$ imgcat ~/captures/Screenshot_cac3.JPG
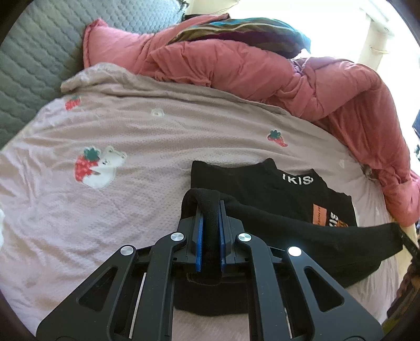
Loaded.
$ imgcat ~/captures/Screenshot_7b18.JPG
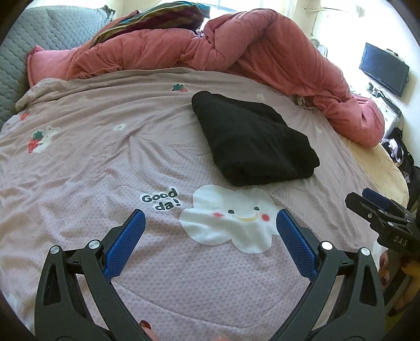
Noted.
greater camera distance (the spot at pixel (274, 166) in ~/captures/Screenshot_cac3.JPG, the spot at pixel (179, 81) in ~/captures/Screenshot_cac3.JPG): The spot at pixel (179, 81) in ~/captures/Screenshot_cac3.JPG
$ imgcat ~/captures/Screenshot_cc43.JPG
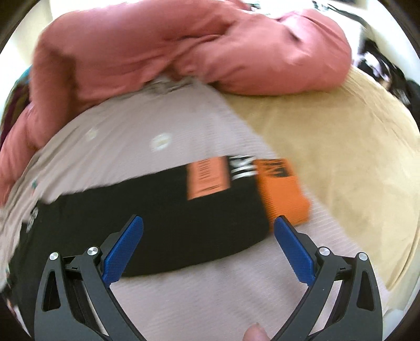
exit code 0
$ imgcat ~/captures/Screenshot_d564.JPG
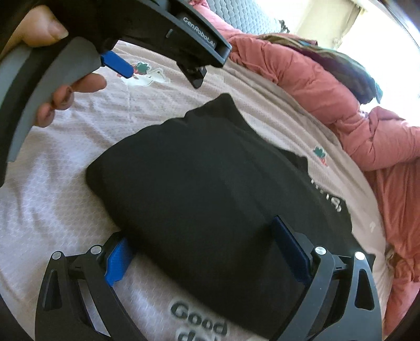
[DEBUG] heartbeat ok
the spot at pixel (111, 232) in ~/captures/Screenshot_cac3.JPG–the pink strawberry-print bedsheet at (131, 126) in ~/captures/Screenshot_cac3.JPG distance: 8.5 inches
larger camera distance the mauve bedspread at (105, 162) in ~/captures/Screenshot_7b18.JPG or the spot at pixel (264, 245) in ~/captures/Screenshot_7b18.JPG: The mauve bedspread at (105, 162) in ~/captures/Screenshot_7b18.JPG
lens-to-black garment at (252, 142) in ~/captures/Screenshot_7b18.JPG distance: 8.8 inches
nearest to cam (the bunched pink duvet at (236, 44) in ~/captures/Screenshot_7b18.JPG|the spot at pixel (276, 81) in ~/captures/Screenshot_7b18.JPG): The bunched pink duvet at (236, 44) in ~/captures/Screenshot_7b18.JPG
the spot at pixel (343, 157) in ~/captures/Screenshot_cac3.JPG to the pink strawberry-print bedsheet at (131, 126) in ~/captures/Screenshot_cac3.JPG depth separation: 5.6 inches
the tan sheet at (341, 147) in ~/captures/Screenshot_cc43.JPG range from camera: 7.5 inches
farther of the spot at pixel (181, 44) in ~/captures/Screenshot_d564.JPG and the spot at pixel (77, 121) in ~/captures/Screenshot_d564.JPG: The spot at pixel (77, 121) in ~/captures/Screenshot_d564.JPG
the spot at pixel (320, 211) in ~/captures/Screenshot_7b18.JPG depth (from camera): 8.3 inches
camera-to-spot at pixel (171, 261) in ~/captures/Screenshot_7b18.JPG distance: 5.3 inches
